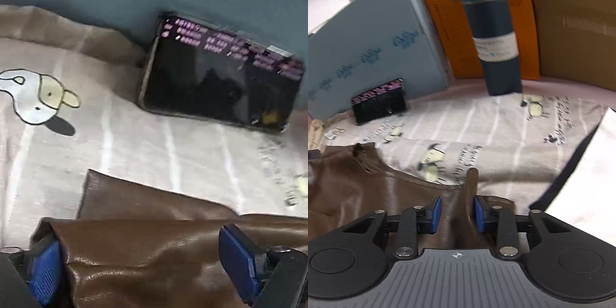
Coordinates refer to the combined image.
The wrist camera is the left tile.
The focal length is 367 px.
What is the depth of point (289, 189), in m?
0.288
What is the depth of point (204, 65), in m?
0.280
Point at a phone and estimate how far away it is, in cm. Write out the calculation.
Location: (222, 75)
Edges: (210, 120), (235, 33)
Span in the image = sqrt((235 - 210)^2 + (120 - 33)^2) = 91 px
True span: about 7.4 cm
Depth = focal length * true span / span in the image = 367 * 7.4 / 91 = 29.8 cm
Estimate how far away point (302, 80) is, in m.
0.334
